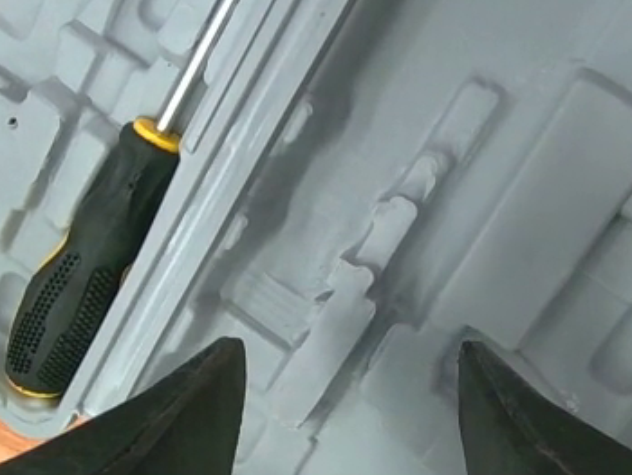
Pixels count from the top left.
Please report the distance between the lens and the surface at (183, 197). It's roughly 18.0 centimeters from the lens.
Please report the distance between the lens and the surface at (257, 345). It's roughly 19.5 centimeters from the lens.
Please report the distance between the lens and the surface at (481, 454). It's roughly 11.4 centimeters from the lens.
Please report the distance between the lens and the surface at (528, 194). It's roughly 15.7 centimeters from the lens.
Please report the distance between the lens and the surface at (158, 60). It's roughly 19.1 centimeters from the lens.
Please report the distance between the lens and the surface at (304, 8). It's roughly 16.6 centimeters from the lens.
